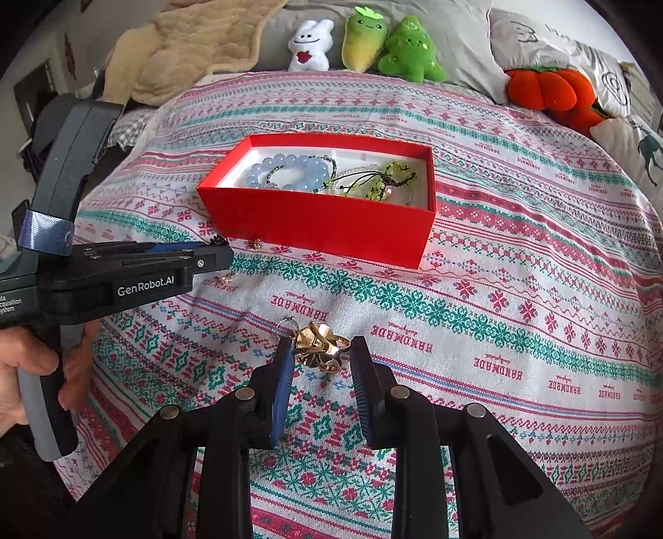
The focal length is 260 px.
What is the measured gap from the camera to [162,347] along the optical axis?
158mm

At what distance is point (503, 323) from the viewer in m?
0.145

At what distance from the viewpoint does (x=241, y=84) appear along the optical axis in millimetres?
419

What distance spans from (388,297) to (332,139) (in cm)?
15.1

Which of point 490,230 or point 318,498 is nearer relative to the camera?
point 318,498

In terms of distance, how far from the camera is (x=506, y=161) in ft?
0.852

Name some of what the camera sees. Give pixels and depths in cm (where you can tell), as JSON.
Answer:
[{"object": "gold ornament", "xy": [316, 346], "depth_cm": 12.5}, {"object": "red box", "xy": [314, 224], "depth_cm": 17.8}, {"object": "beige blanket", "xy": [186, 49]}, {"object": "orange plush pumpkin", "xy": [543, 89]}]

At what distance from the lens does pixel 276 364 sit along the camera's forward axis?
9.4 centimetres

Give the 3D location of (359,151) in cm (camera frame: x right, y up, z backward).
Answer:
(3.2, 11.5, -20.7)

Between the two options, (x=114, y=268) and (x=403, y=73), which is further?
(x=403, y=73)

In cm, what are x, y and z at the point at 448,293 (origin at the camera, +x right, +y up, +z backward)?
(8.3, -0.9, -15.7)

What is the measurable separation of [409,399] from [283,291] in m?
0.121

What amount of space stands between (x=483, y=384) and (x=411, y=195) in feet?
0.465

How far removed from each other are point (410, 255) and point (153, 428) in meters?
0.176

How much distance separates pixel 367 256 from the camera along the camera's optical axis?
0.624 feet

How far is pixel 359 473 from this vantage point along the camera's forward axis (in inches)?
3.90

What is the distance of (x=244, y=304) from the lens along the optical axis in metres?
0.175

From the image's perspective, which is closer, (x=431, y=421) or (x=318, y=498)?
(x=431, y=421)
